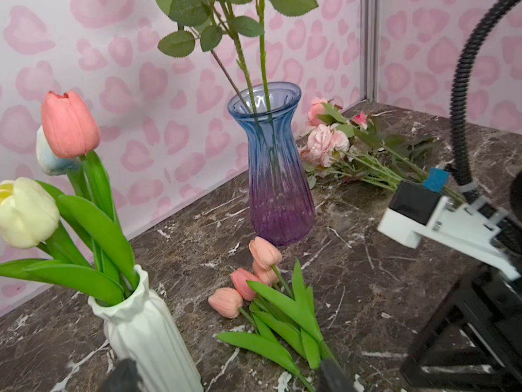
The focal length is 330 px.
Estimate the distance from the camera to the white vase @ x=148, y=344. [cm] 28.8 centimeters
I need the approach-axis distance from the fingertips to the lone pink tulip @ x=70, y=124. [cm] 15.2 centimeters
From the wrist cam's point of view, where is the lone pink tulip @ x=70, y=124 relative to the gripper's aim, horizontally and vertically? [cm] 10.4 centimeters left; 2.6 centimeters up
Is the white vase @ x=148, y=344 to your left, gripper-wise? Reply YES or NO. YES
